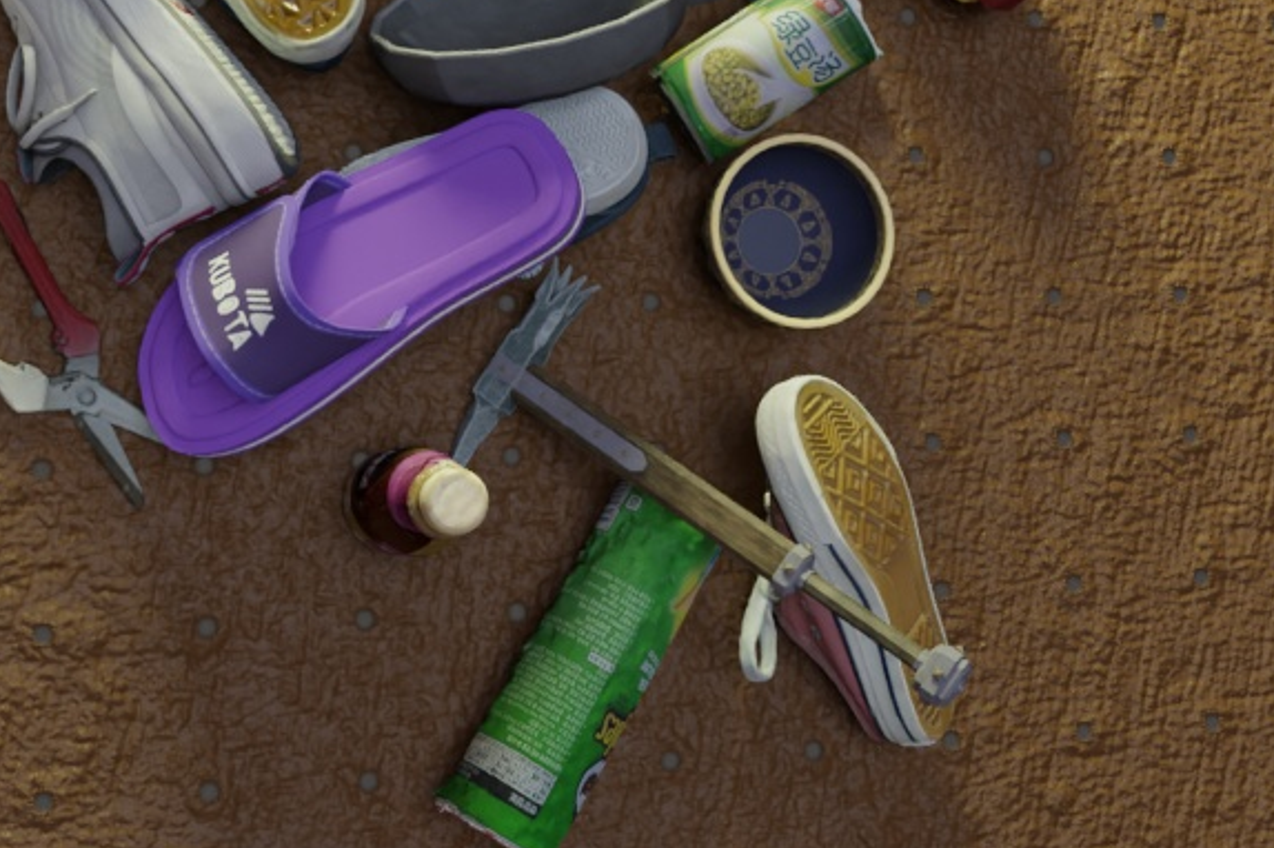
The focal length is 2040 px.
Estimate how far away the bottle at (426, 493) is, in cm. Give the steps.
Edges: (348, 500), (489, 500)
Actual size across the view ≈ 7.4 cm
Apparent size = 489 − 348 = 141 px
Depth = focal length × actual size ÷ apparent size = 2040 × 7.4 ÷ 141 = 107.1 cm
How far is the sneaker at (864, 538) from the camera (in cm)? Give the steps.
Edges: (804, 374), (897, 745)
Actual size across the view ≈ 21.9 cm
Apparent size = √((897 − 804)² + (745 − 374)²) = 382 px
Depth = focal length × actual size ÷ apparent size = 2040 × 21.9 ÷ 382 = 117.0 cm
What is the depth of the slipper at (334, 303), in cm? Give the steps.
Edges: (142, 407), (562, 142)
Actual size across the view ≈ 25.9 cm
Apparent size = √((562 − 142)² + (407 − 142)²) = 497 px
Depth = focal length × actual size ÷ apparent size = 2040 × 25.9 ÷ 497 = 106.3 cm
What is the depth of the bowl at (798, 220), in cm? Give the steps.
Edges: (798, 134), (798, 329)
Actual size across the view ≈ 11.5 cm
Apparent size = 329 − 134 = 195 px
Depth = focal length × actual size ÷ apparent size = 2040 × 11.5 ÷ 195 = 120.3 cm
